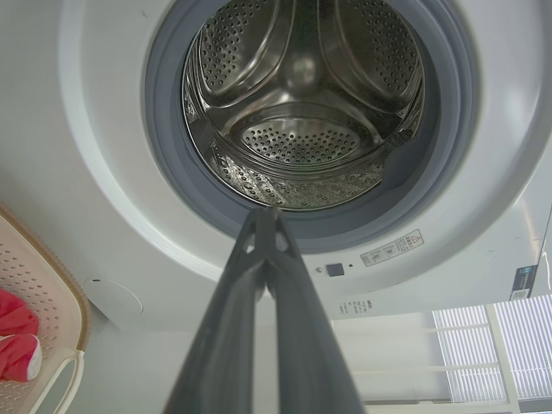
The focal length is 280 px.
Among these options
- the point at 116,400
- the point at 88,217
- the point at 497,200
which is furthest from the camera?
the point at 116,400

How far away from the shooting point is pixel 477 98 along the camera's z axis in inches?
10.46

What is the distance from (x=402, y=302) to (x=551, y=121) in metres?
0.280

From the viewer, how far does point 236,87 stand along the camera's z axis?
0.669 m

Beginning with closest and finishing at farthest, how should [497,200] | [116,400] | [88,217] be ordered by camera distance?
[497,200], [88,217], [116,400]

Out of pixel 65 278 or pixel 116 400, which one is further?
pixel 116 400

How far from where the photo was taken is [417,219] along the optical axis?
35.2cm

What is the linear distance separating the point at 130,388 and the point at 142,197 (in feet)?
1.558

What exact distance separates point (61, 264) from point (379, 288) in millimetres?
435

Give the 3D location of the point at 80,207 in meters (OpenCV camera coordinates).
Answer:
(-0.270, 0.001, 0.382)

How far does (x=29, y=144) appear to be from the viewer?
1.084 feet

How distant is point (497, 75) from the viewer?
0.252m

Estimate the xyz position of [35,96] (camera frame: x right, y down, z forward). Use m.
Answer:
(-0.264, -0.121, 0.293)

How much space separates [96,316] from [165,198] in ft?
1.173

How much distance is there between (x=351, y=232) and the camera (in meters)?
0.375

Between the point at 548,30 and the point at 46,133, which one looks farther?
the point at 46,133

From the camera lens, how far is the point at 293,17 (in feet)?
1.848

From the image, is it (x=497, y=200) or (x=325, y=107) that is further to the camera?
(x=325, y=107)

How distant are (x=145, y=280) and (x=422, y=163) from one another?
0.433 metres

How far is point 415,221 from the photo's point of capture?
0.354m

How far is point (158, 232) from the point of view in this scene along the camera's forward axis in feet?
1.353

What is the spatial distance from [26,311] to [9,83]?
0.298 meters

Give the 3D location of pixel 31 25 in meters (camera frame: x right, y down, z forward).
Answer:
(-0.235, -0.175, 0.251)
